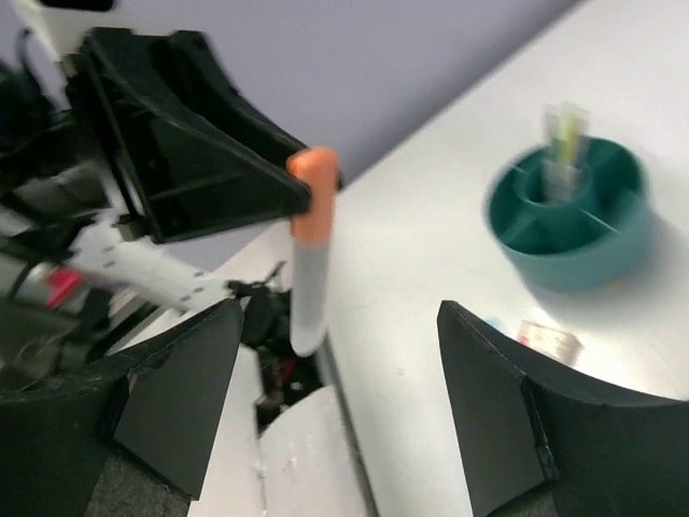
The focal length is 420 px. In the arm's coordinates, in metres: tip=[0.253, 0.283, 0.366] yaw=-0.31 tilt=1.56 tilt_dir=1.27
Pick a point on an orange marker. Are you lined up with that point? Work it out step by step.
Orange marker: pixel (312, 166)
Where the gripper would land if it went straight down: (563, 486)
Error right in the image ≈ -0.009 m
Error up in the image ≈ 0.074 m
Image right, in the arm's axes = (cos(yaw), sin(yaw)) = (cos(-0.31), sin(-0.31)) = (0.952, -0.305)
Image up, in the arm's axes = (-sin(yaw), cos(yaw)) = (0.305, 0.952)
Move = error right × image right + error up × image up = -0.009 × (0.952, -0.305) + 0.074 × (0.305, 0.952) = (0.014, 0.073) m
New position = tip + move = (0.253, 0.283) + (0.014, 0.073) = (0.267, 0.356) m
Distance to move = √(0.014² + 0.073²) = 0.074 m
Lined up (within 0.02 m)? 0.074 ≥ 0.02, so no
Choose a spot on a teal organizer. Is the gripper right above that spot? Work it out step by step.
Teal organizer: pixel (542, 237)
Where the gripper would land if it went straight down: (563, 486)
Error right in the image ≈ 0.056 m, ignoring height (the point only appears left of the landing spot because of the viewpoint)
Error up in the image ≈ 0.219 m
Image right, in the arm's axes = (cos(yaw), sin(yaw)) = (cos(-0.31), sin(-0.31)) = (0.952, -0.305)
Image up, in the arm's axes = (-sin(yaw), cos(yaw)) = (0.305, 0.952)
Move = error right × image right + error up × image up = 0.056 × (0.952, -0.305) + 0.219 × (0.305, 0.952) = (0.120, 0.191) m
New position = tip + move = (0.253, 0.283) + (0.120, 0.191) = (0.373, 0.474) m
Distance to move = √(0.120² + 0.191²) = 0.226 m
Lined up (within 0.02 m)? 0.226 ≥ 0.02, so no
